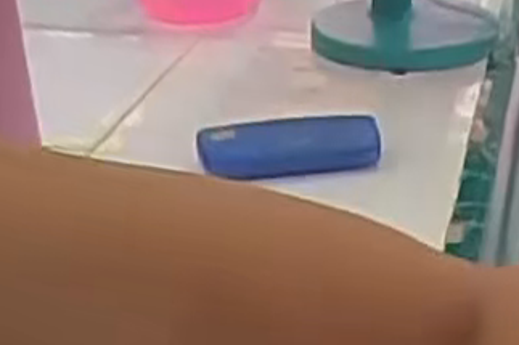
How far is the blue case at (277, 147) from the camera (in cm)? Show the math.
Endpoints: (197, 156), (382, 139)
Actual span ≈ 15.4 cm
Span in the image = √((382 - 197)² + (156 - 139)²) = 186 px
Focal length ≈ 1090 px
Distance from the camera = focal length · actual span / span in the image = 1090 · 15.4 / 186 = 90.2 cm
